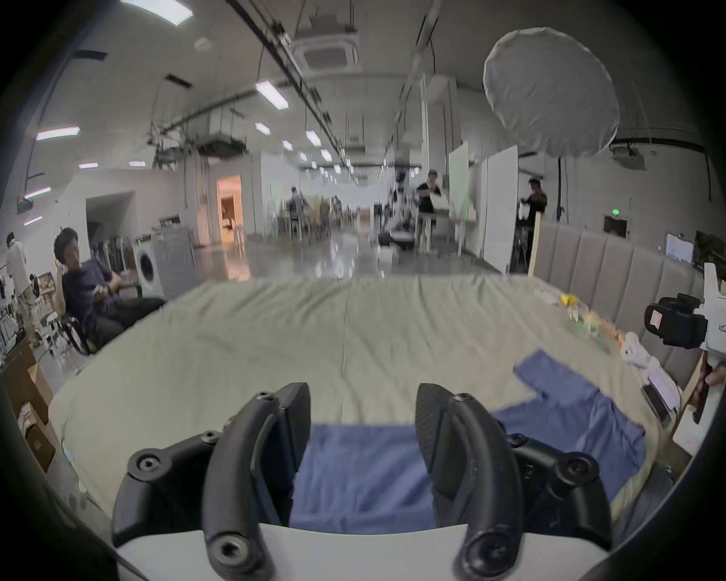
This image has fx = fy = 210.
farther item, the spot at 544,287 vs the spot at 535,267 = the spot at 535,267
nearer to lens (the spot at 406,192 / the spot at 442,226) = the spot at 406,192
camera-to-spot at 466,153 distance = 3.13 meters
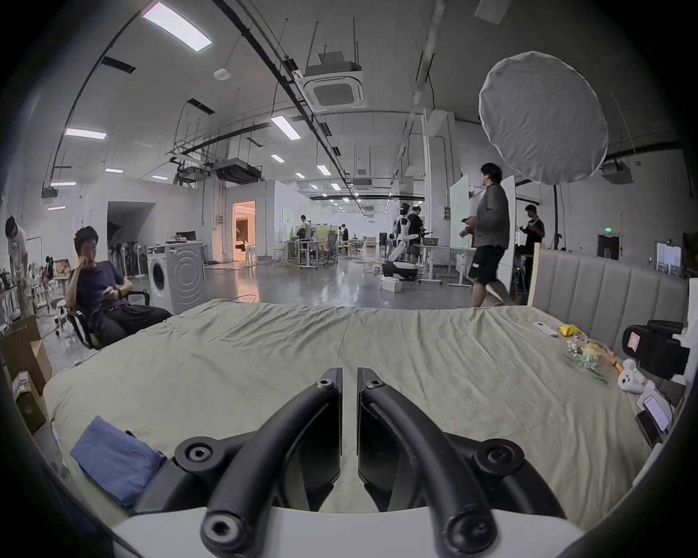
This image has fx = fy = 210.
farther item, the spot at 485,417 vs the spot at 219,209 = the spot at 219,209
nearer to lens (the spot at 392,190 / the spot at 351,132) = the spot at 351,132
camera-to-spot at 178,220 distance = 5.32 meters
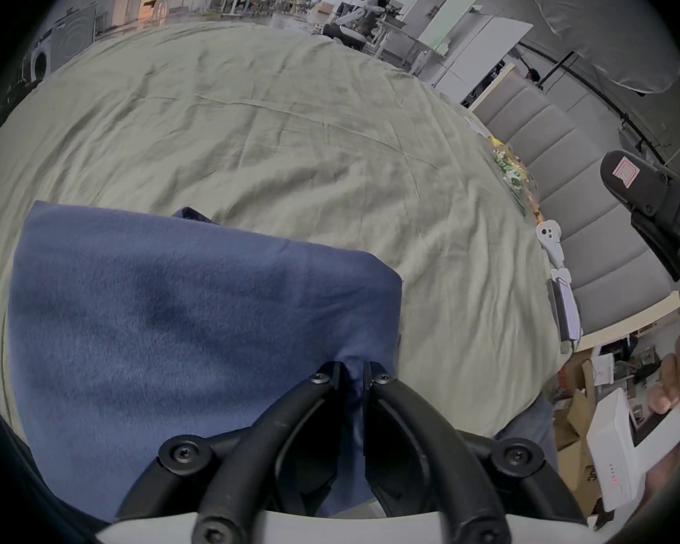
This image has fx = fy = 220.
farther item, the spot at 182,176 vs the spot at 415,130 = the spot at 415,130
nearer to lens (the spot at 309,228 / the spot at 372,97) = the spot at 309,228
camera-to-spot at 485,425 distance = 0.15 meters
